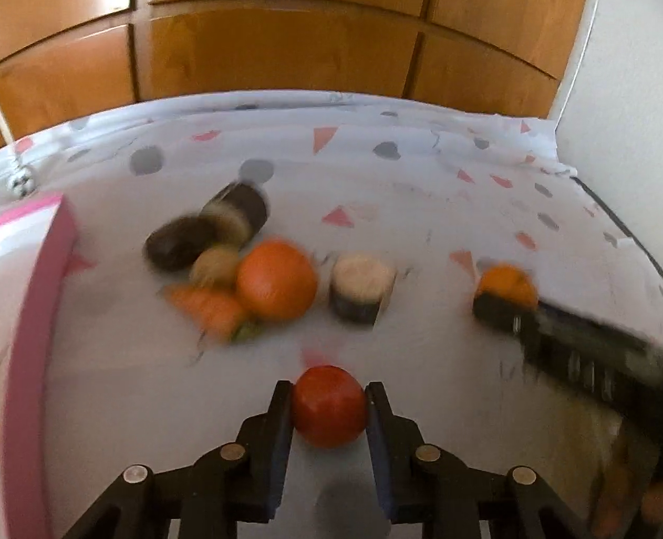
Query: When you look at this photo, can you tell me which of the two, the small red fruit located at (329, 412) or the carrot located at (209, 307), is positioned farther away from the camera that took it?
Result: The carrot
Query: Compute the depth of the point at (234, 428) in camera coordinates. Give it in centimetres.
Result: Approx. 11.2 centimetres
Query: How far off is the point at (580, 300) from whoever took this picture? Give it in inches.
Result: Approx. 8.2 inches
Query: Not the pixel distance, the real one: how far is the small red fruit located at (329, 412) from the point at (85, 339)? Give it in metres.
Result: Approx. 0.126 metres
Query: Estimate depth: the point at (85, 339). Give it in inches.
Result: Approx. 4.9 inches
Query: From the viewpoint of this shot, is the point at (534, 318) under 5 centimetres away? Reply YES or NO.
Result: NO
